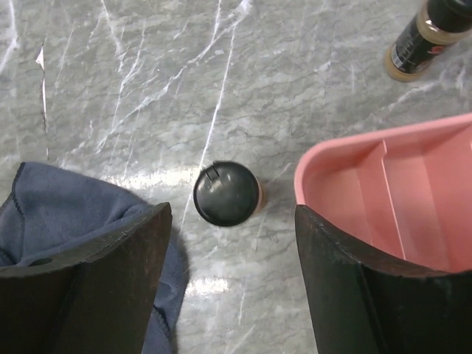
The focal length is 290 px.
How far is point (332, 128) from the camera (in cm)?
27.3
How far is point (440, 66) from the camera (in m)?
0.265
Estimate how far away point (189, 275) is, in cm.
28.0
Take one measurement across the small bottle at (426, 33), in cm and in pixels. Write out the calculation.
Real size ≈ 3.3 cm
Opposite edges: (413, 18), (442, 52)
Size in pixels = √((442 − 413)² + (52 − 18)²) = 45 px
